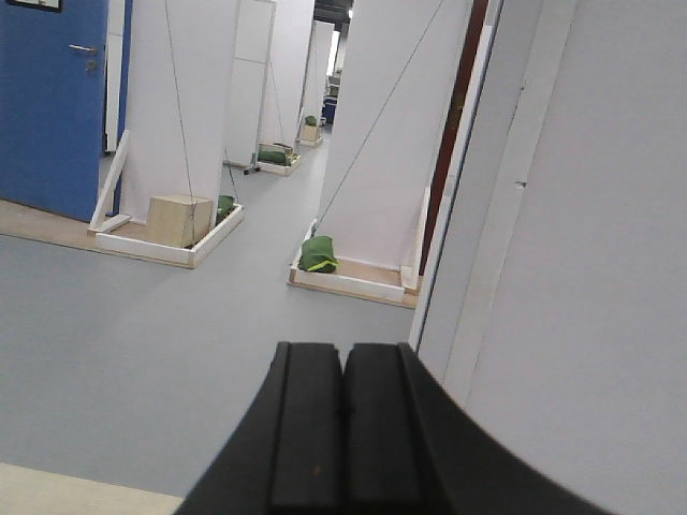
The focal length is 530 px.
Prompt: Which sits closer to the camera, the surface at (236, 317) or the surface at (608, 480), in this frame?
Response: The surface at (608, 480) is closest.

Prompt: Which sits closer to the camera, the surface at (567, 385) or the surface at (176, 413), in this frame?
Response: The surface at (567, 385) is closest.

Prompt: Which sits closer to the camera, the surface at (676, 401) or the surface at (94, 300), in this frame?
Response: The surface at (676, 401) is closest.

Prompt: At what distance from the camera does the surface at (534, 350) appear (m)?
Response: That's 0.547 m.

